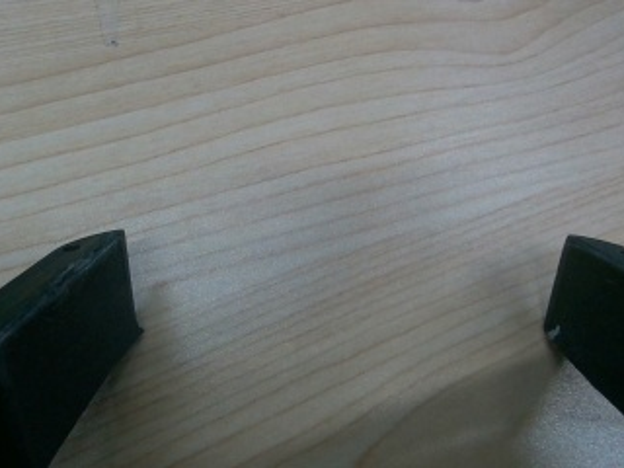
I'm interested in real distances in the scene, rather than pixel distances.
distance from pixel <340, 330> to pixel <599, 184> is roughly 0.081 m
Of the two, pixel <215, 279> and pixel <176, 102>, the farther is pixel <176, 102>.
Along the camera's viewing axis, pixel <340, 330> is 0.097 m out.
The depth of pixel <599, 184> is 0.115 m.
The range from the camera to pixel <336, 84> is 0.126 m.
